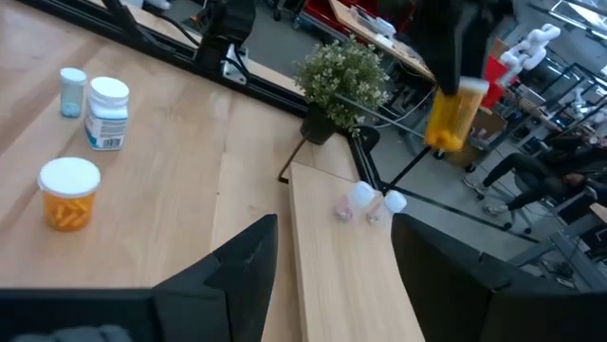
how far is the small orange pill bottle at column 70, row 175 away from the gripper tips
Answer:
283 mm
